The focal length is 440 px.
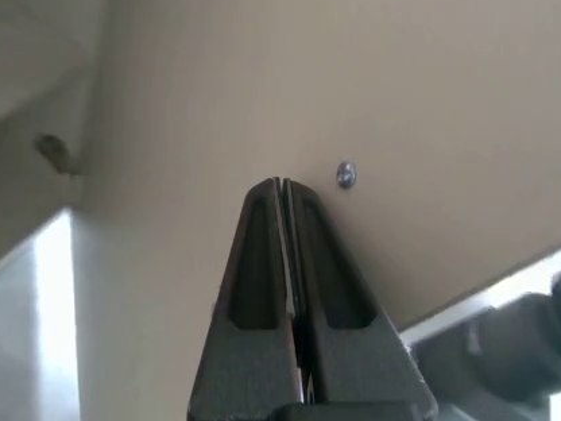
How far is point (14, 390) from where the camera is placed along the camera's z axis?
598 mm

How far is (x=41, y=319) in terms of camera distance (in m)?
0.67

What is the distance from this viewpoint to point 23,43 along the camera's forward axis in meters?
0.43

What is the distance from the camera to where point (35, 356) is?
2.086ft

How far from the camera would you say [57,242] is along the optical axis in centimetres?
73.4

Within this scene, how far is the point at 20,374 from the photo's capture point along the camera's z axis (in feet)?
2.01

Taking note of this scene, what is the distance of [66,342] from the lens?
669mm

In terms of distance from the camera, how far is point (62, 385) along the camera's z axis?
63.7 cm

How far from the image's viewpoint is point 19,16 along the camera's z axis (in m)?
0.45
